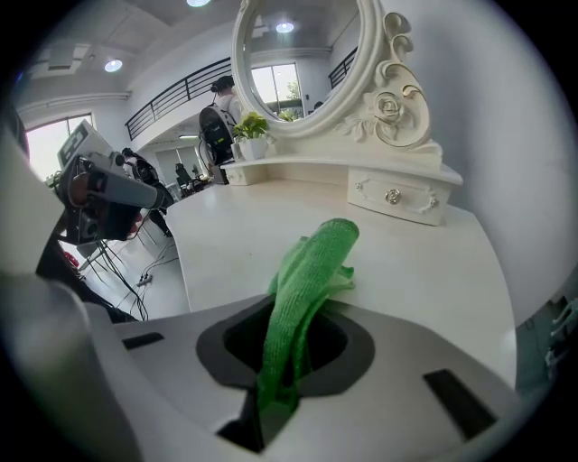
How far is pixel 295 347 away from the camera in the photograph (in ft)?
0.222

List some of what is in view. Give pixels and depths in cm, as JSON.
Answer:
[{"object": "cloth", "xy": [311, 263], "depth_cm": 7.3}, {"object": "tabletop", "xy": [263, 222], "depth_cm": 24.9}]

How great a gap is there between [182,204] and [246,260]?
1.713 feet

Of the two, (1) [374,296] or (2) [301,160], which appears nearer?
(1) [374,296]

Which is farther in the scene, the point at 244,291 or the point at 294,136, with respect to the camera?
the point at 294,136

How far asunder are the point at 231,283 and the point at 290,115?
572mm

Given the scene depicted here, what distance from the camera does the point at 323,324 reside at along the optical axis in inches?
2.62

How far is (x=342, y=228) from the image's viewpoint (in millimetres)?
79

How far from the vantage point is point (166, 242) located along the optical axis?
5.994 feet

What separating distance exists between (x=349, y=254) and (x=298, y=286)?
110 millimetres

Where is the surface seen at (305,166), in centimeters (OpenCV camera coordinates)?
(5.5, -19.7, 41.2)

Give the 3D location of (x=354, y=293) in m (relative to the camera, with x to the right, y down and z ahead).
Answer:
(0.063, 0.063, 0.115)

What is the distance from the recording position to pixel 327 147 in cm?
33.0

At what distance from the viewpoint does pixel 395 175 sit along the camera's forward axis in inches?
6.47

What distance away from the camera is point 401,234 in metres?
0.166

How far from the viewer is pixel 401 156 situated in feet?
0.701

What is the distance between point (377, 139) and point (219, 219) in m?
0.395

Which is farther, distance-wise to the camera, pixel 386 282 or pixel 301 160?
pixel 301 160
